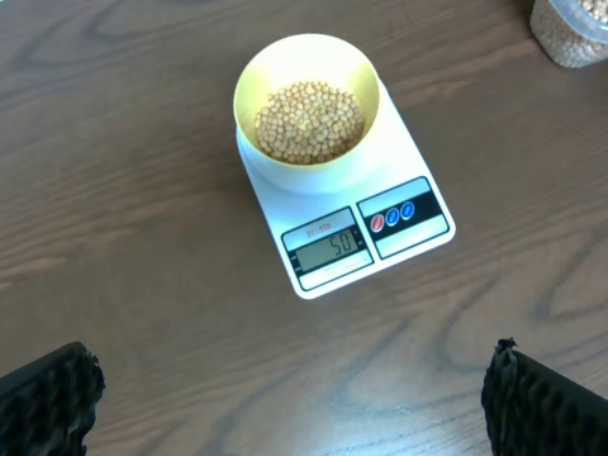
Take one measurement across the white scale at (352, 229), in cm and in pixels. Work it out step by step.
Physical size ≈ 15.1 cm
Edges: (266, 219), (420, 155)
Size in pixels = sqrt((420 - 266)^2 + (219 - 155)^2) = 167 px
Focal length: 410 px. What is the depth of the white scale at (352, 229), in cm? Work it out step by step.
Depth = focal length * physical size / size in pixels = 410 * 15.1 / 167 = 37.1 cm
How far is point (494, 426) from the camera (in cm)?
9.7
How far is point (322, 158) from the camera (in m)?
0.353
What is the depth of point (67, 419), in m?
0.084
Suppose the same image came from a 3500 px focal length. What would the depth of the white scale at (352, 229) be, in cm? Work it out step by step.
Depth = focal length * physical size / size in pixels = 3500 * 15.1 / 167 = 316.5 cm
